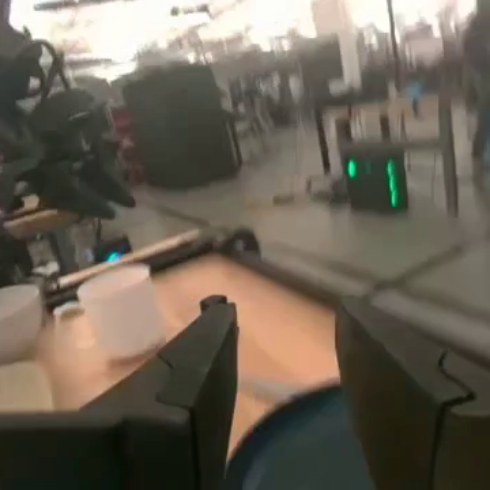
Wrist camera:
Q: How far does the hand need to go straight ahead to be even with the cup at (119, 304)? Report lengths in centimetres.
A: about 35.3 centimetres
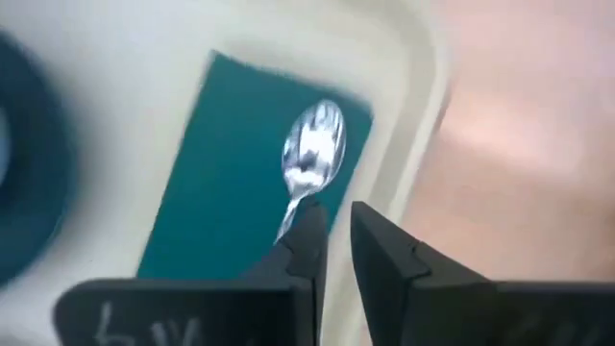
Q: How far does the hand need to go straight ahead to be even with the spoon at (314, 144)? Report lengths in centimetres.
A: about 11.3 centimetres
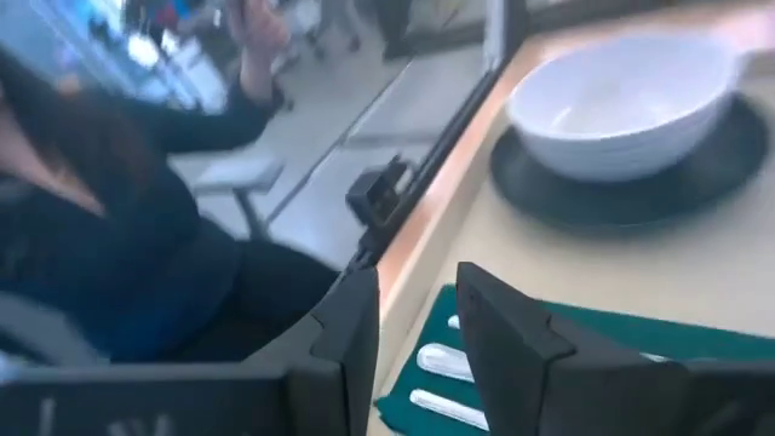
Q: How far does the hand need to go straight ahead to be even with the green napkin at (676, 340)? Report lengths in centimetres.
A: about 8.7 centimetres
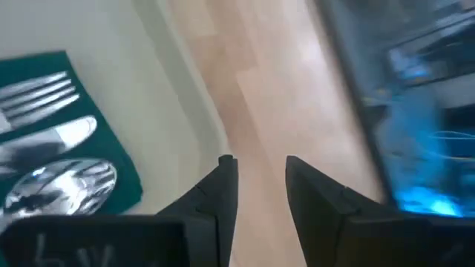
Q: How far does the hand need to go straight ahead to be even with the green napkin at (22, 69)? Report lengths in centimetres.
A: about 6.8 centimetres
